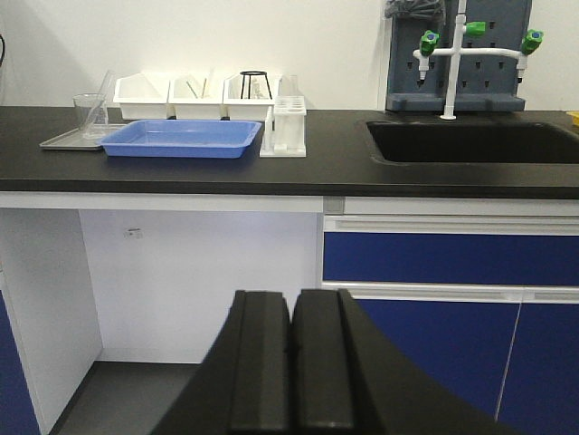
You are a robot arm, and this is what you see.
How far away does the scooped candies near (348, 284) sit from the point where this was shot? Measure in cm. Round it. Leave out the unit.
no scooped candies in this image
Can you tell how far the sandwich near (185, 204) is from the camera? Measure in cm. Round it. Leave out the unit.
no sandwich in view
